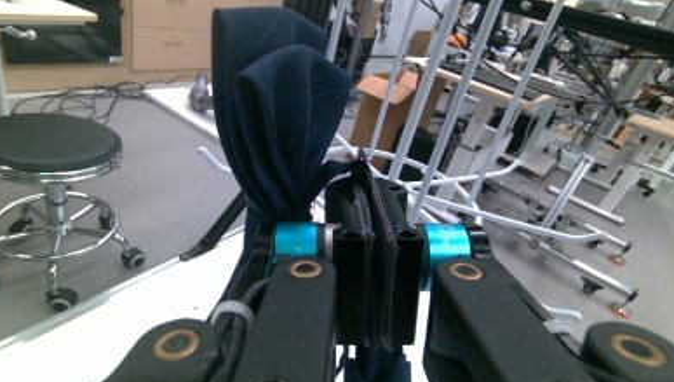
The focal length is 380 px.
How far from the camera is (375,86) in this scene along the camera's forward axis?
2.135m

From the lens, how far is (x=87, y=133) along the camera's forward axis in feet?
3.244

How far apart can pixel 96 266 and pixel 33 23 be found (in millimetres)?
718

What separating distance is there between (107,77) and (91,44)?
0.205 metres

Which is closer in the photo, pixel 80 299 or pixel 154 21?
pixel 80 299

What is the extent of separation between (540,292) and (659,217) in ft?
6.838

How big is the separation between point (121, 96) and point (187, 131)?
0.567 m

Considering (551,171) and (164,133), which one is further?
(551,171)

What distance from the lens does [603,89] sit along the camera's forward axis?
1.567 metres

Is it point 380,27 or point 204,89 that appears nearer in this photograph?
point 204,89

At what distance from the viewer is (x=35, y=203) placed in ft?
3.728

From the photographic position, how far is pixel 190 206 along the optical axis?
154.9 centimetres

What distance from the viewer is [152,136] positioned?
1.960m

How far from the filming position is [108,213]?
47.29 inches

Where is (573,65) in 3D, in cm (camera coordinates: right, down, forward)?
(99.2, -52.6, 160.8)

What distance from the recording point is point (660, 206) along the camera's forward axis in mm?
3248

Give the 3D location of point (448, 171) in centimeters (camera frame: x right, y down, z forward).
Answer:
(57.3, -9.9, 197.1)

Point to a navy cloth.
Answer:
[279,115]
